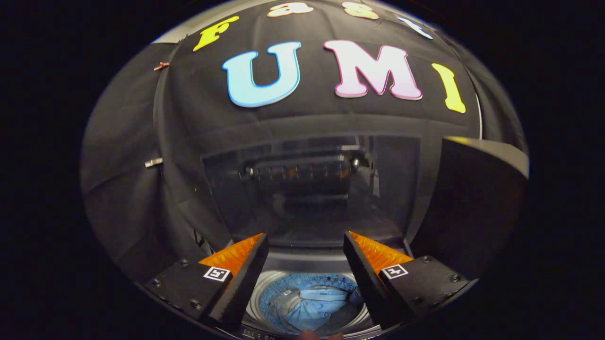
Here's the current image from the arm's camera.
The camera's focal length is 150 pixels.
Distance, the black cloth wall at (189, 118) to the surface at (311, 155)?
approx. 611 mm

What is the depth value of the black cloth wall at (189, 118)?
approx. 516 mm

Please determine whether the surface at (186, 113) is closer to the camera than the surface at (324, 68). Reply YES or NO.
NO

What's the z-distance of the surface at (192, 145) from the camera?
approx. 572 mm

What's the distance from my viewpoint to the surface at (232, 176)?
approx. 578 mm

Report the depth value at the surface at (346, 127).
approx. 502 mm

